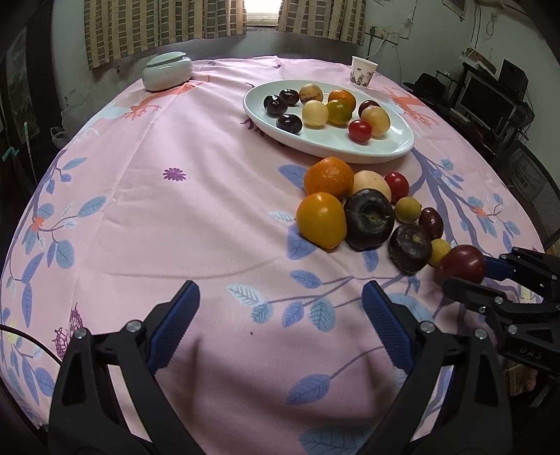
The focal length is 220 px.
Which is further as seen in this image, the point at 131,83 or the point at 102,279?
the point at 131,83

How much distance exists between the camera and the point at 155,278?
0.137 meters

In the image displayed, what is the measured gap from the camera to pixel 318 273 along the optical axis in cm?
15.1

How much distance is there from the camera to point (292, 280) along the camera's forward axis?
14.7 cm

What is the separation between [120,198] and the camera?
18.0 centimetres

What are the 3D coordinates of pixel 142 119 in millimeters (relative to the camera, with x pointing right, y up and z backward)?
(-243, 182, -291)

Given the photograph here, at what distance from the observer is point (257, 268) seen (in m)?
0.151

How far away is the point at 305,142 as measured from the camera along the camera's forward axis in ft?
0.667

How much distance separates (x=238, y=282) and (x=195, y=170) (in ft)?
0.432

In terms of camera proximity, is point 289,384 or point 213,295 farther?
point 213,295

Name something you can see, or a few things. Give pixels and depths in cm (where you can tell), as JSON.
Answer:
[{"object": "dark monitor", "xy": [488, 102]}, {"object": "pale green lidded jar", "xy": [167, 71], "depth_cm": 36.6}]

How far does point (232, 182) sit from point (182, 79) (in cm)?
42.6

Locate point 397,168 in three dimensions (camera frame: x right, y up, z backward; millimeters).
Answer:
(155, 72, -249)

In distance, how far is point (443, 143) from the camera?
32.0 cm

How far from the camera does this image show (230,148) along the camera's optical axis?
0.239m

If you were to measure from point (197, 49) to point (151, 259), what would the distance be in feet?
3.982

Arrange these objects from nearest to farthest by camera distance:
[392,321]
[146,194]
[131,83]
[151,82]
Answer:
[392,321] < [146,194] < [151,82] < [131,83]

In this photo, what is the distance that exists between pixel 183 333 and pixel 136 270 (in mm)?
84
